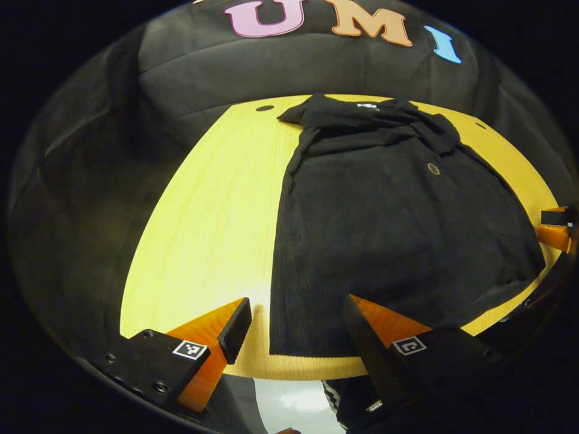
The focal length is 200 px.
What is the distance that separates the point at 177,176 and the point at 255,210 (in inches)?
7.32

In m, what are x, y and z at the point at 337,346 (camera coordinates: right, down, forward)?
(0.037, 0.114, 0.113)

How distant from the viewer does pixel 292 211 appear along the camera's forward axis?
0.643 ft

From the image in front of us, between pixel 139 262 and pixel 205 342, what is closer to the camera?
pixel 205 342

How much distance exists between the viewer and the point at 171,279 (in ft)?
0.555

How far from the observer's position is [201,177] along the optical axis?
269 millimetres

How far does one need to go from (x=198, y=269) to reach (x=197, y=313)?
0.169ft

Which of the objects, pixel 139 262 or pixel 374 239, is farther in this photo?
pixel 139 262

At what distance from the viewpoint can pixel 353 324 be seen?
108 mm

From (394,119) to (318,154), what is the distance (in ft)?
0.529

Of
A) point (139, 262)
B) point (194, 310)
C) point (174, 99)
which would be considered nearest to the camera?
point (194, 310)

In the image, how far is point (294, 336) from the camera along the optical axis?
12.3 centimetres

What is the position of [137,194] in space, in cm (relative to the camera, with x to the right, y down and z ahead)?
(-48.7, -8.4, 46.5)

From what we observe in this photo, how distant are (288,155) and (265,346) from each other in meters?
0.274

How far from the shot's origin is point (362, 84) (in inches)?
20.88

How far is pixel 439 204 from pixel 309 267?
16.2 cm

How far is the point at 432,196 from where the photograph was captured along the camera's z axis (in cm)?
17.2

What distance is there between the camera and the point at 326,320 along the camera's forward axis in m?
0.129

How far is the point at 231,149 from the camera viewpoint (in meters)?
0.310

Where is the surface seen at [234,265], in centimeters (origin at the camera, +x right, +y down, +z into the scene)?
(-5.3, 5.3, 17.4)

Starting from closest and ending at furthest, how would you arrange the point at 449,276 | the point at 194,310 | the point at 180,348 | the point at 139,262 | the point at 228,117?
the point at 180,348 → the point at 449,276 → the point at 194,310 → the point at 139,262 → the point at 228,117

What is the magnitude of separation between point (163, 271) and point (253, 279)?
0.112m

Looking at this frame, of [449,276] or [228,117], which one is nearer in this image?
[449,276]
